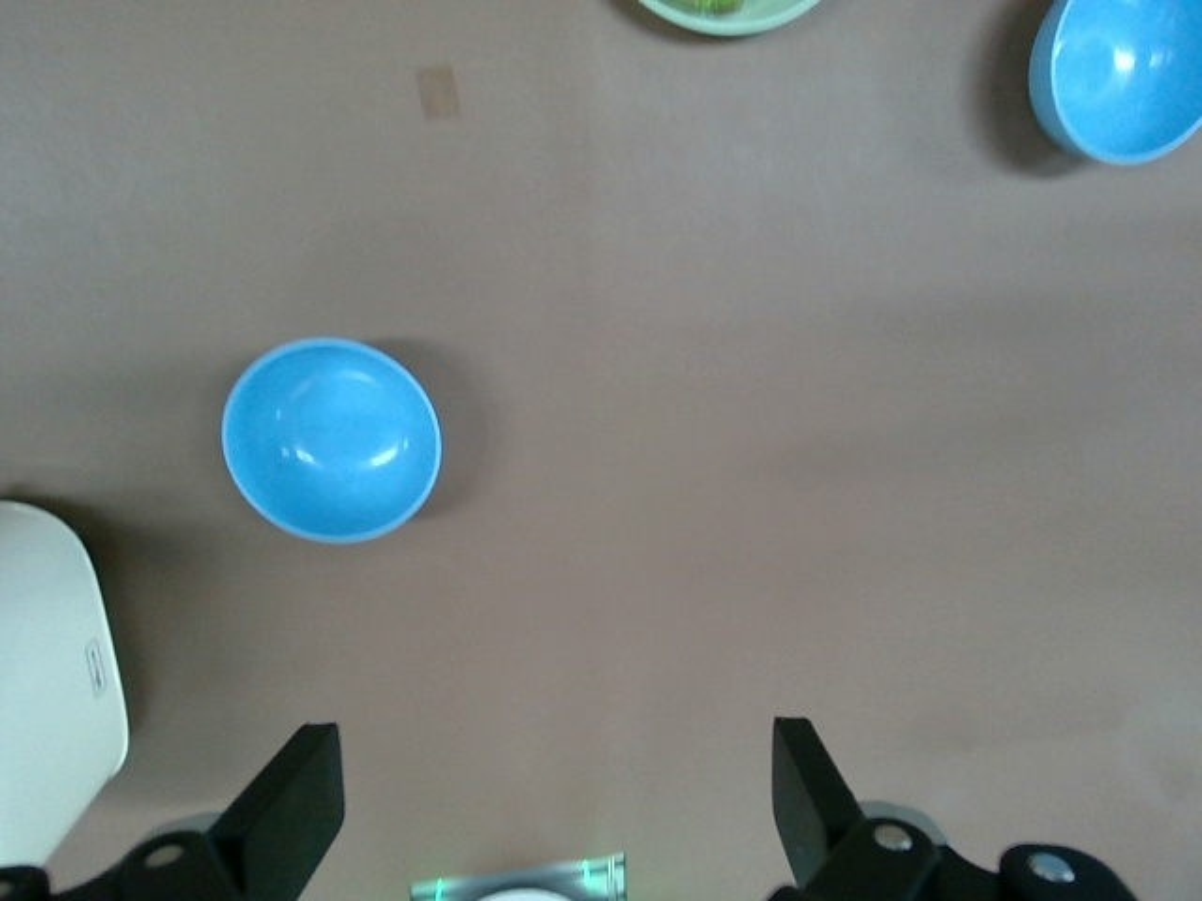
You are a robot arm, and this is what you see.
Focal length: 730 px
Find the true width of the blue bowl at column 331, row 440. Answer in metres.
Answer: Somewhere near 0.135 m.
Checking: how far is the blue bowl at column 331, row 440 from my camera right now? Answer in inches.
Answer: It's about 20.0 in away.
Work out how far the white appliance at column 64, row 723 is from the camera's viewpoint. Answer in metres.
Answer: 0.470 m.
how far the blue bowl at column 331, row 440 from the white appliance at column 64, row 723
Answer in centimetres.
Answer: They're about 24.8 cm apart.
